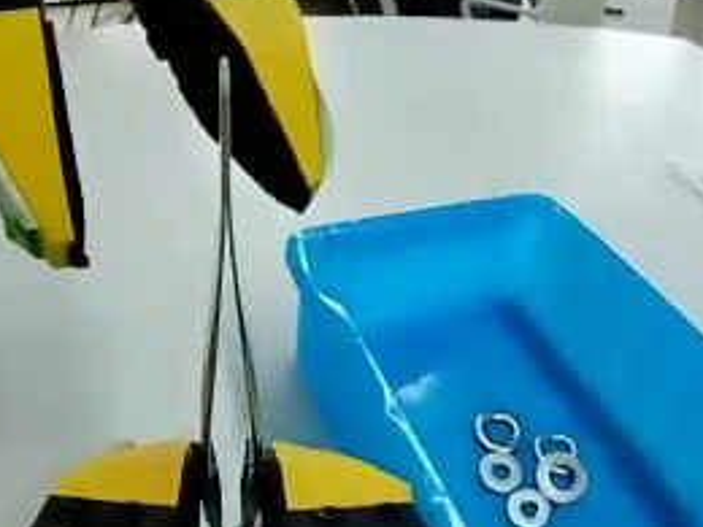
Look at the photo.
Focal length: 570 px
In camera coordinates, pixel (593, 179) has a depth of 379 millimeters.
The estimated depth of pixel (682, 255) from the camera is 311 millimeters.
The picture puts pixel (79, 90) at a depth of 430 millimeters.
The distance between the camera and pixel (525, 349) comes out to 235 millimeters.
